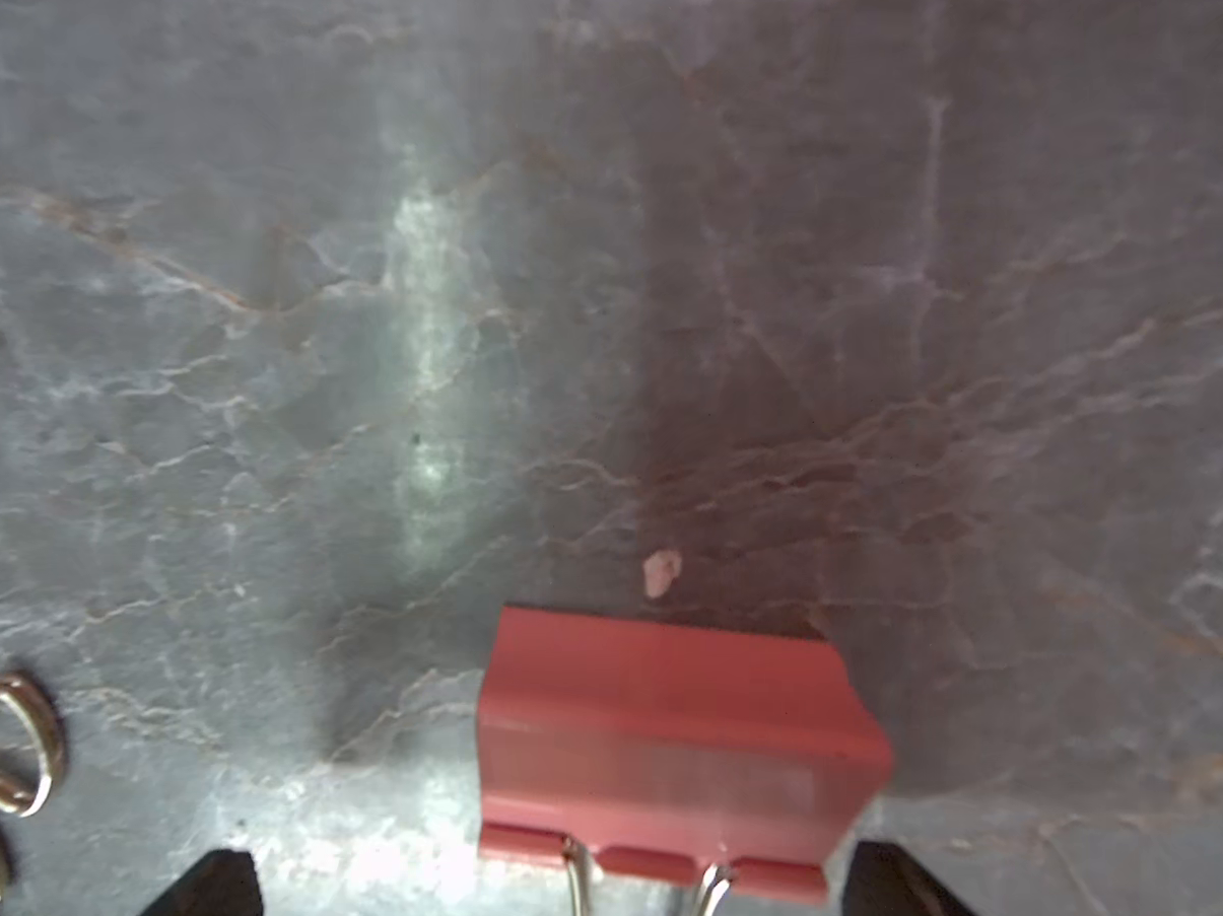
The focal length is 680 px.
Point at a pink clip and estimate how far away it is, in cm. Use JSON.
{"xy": [677, 737], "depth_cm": 8.6}
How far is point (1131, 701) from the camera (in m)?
0.102
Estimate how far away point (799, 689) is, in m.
0.093
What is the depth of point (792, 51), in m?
0.091
